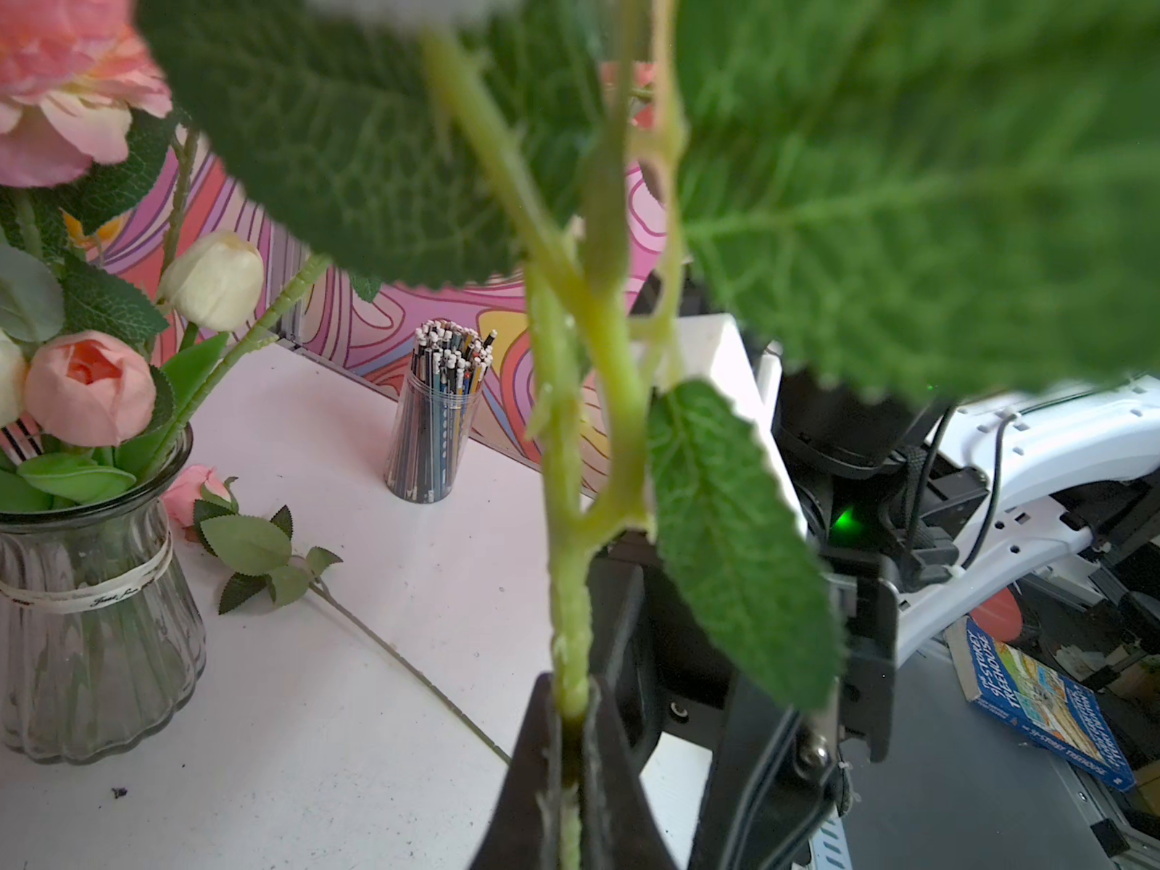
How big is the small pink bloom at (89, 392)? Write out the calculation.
Real size ≈ 4.0 cm
Opposite edges: (77, 445), (104, 334)
Apparent size = √((104 − 77)² + (445 − 334)²) = 114 px
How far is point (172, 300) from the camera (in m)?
0.219
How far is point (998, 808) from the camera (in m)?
0.554
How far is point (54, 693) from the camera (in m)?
0.278
